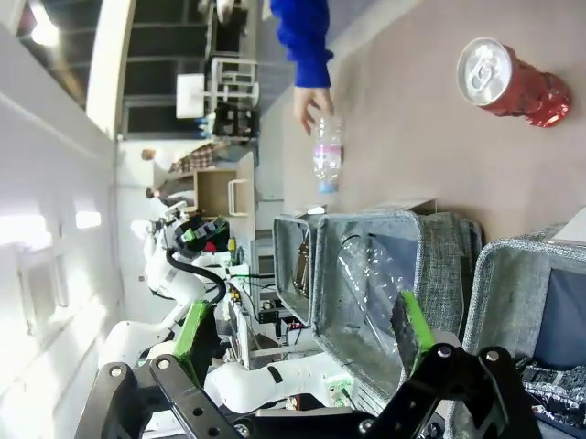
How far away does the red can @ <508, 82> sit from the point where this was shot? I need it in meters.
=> Approx. 0.174 meters
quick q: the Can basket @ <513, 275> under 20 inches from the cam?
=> Yes
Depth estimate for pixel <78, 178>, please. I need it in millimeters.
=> Approx. 3378 millimeters
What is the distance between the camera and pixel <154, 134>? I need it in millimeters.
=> Approx. 4937 millimeters
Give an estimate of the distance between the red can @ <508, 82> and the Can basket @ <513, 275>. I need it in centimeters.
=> Approx. 19.0 centimeters
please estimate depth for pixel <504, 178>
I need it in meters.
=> Approx. 0.306 meters
